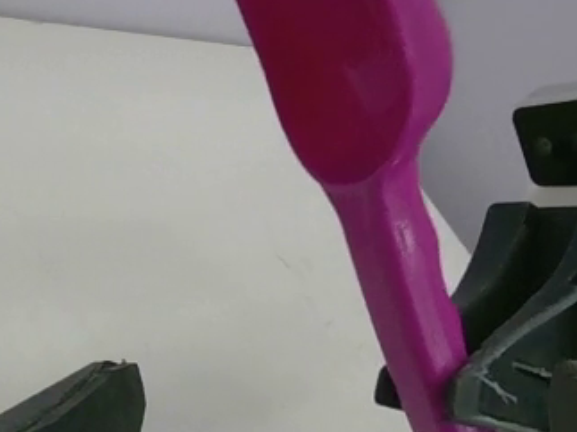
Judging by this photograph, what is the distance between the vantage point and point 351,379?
2.101 feet

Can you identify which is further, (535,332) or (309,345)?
(309,345)

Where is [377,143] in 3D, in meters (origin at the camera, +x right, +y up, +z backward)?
(0.026, 0.020, -0.217)

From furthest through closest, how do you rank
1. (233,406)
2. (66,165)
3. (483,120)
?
(483,120)
(66,165)
(233,406)

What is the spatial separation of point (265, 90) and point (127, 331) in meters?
0.411

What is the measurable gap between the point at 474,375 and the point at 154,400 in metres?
0.320

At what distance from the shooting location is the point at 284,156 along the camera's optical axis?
819 millimetres

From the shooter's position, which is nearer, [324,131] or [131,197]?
[324,131]

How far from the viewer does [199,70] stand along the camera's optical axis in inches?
32.67

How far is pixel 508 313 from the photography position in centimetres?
30.1

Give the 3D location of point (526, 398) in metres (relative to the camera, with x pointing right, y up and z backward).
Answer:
(0.085, -0.065, -0.262)

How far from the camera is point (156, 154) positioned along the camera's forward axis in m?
0.698

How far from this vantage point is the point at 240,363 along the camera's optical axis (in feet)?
1.919

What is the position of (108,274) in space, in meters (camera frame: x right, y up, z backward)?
(-0.130, -0.045, -0.573)

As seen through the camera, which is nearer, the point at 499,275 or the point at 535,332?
the point at 535,332

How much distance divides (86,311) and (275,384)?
153mm

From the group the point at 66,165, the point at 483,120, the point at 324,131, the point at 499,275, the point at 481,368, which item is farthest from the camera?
the point at 483,120

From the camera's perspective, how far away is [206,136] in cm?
76.0

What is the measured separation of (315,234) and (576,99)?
44.3 cm

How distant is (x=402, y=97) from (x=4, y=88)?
0.509 meters

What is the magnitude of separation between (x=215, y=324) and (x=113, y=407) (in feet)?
1.530

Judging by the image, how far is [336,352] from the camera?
654 mm

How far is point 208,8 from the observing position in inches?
32.72
